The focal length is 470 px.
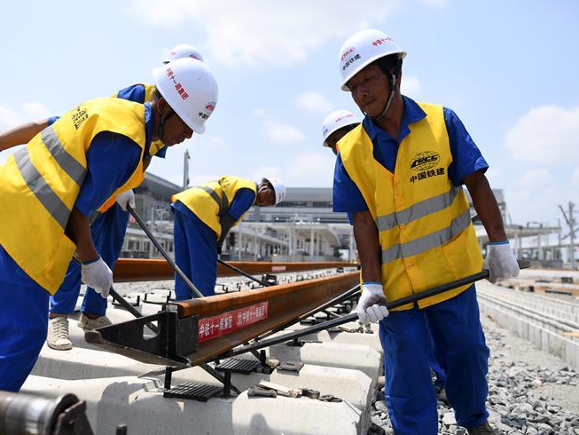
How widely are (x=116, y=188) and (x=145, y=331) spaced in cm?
205

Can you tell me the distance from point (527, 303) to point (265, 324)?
12.8m

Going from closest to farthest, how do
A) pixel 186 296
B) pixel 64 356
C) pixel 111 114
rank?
pixel 111 114 < pixel 64 356 < pixel 186 296

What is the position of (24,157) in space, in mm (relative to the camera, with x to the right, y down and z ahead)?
(-1150, -260, 1990)

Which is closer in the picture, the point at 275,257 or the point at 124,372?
the point at 124,372

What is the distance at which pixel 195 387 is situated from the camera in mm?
2372

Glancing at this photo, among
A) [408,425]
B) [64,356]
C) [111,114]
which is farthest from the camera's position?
[64,356]

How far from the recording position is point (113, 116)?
1992mm

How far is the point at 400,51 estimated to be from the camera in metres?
2.67

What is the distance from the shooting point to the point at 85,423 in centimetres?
124

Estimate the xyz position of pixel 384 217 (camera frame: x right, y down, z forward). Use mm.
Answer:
(524, 1, 2619)

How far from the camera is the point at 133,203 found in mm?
4370

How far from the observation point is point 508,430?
10.5ft

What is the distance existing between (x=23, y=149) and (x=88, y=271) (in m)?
0.67

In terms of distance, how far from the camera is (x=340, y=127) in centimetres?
474

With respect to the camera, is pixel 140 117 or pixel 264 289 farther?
pixel 264 289

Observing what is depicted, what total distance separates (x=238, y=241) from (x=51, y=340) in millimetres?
41609

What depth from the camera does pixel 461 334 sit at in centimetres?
253

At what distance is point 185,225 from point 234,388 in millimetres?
2810

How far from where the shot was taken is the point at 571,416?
11.8ft

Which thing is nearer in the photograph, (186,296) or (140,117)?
(140,117)

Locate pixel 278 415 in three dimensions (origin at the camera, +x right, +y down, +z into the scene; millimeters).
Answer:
(-49, 872, 2103)

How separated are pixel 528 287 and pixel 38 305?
25.9 metres
